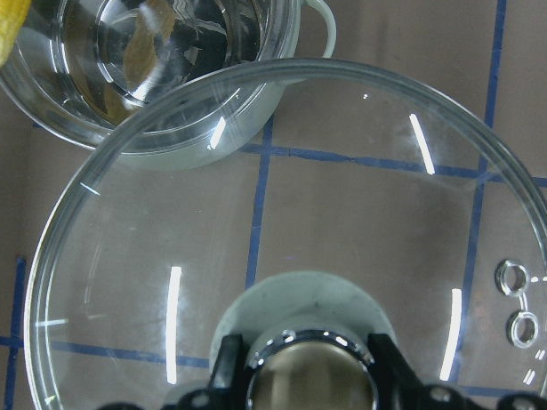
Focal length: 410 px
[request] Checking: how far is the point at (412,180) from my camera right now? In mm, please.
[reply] That's 446 millimetres.
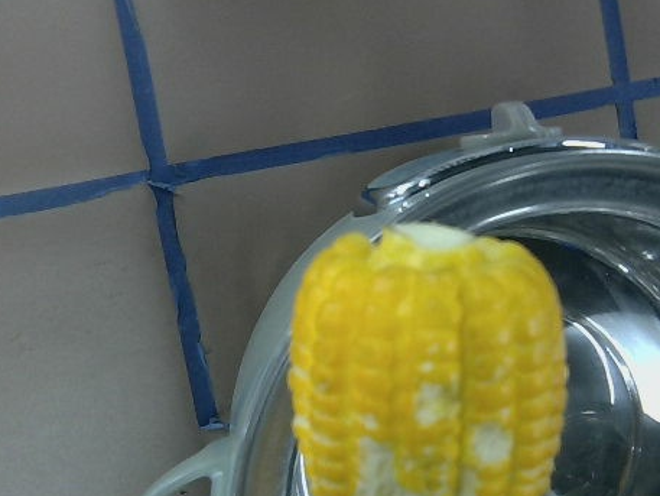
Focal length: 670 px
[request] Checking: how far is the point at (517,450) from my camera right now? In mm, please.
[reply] That's 103 millimetres.
